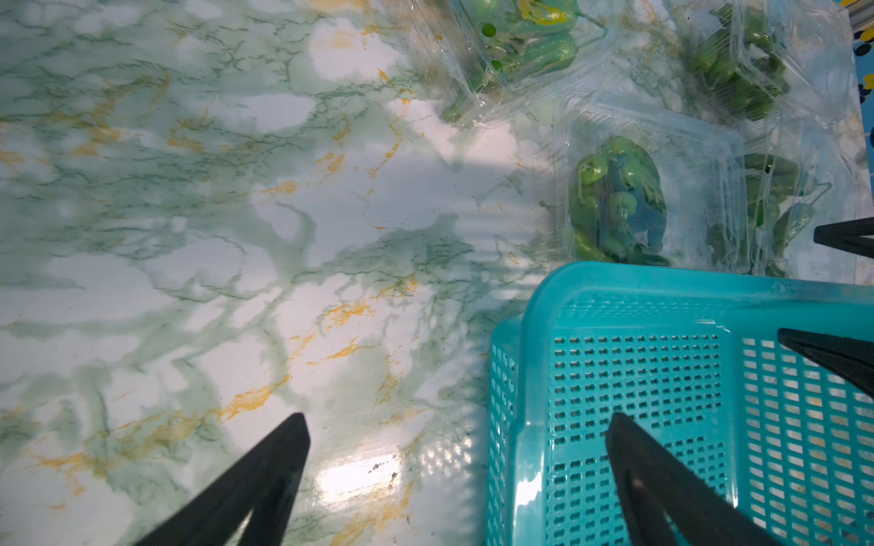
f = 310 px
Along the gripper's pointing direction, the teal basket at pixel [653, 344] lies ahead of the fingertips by 15 cm.
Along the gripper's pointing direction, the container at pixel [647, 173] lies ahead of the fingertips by 20 cm.
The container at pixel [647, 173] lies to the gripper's right.
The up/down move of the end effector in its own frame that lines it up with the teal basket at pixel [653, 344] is 11 cm down.
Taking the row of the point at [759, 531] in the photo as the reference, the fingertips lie above it.
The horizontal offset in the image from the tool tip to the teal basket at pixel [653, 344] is 18 cm to the right.
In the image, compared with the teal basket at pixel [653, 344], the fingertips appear lower.
